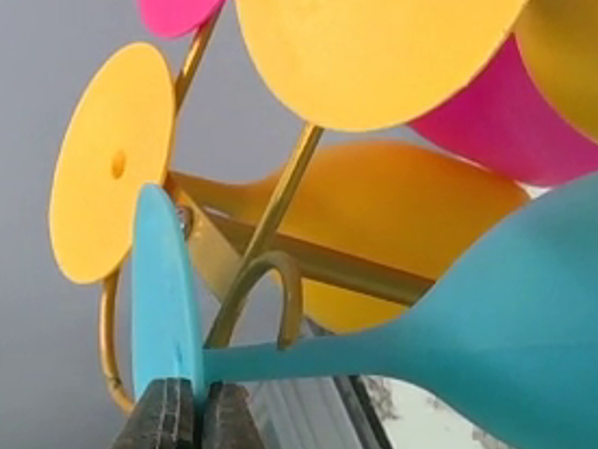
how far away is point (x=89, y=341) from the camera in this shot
73.1 cm
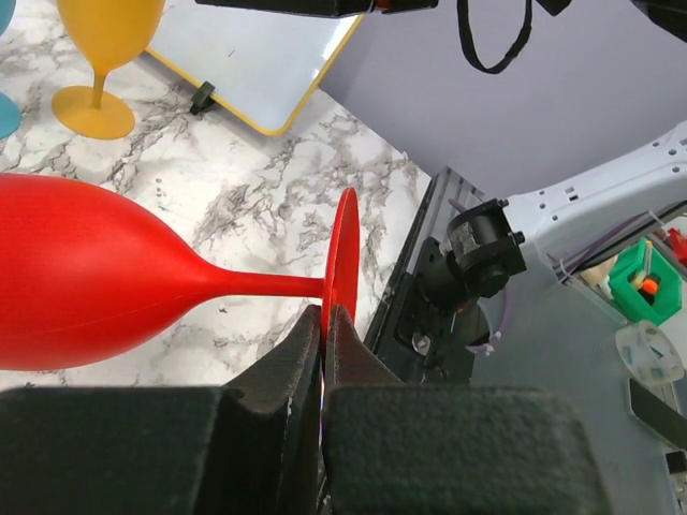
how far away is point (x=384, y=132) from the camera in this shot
76.7 cm
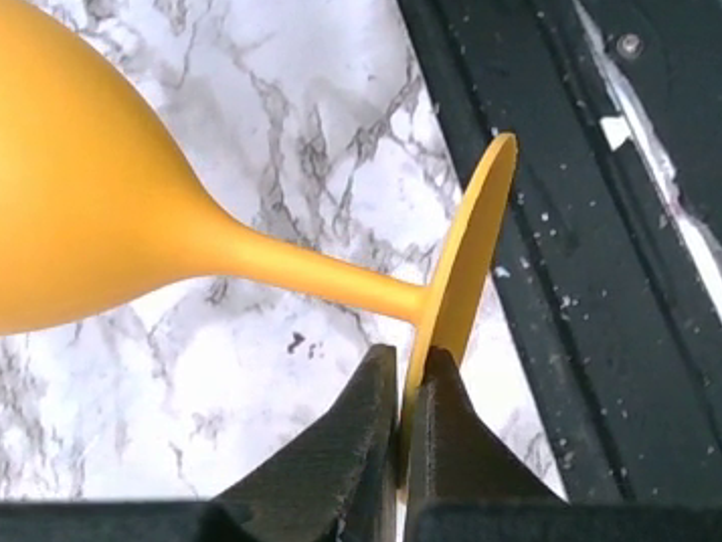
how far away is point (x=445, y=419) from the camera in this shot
10.6 cm
